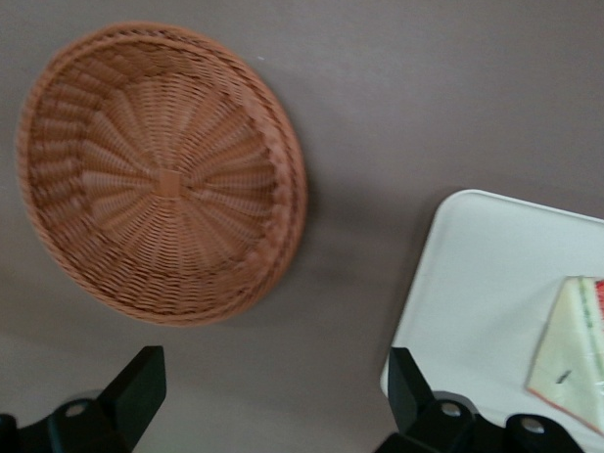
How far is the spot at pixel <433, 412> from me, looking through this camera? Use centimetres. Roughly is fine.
Around 10 centimetres
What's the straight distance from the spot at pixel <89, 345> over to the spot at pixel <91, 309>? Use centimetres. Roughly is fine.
Around 5 centimetres
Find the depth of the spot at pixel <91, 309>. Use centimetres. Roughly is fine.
Around 48 centimetres
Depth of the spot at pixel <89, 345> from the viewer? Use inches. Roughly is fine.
Around 20 inches
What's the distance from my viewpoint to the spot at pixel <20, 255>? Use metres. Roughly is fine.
Around 0.47 metres
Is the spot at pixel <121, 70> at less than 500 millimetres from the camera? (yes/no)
Yes
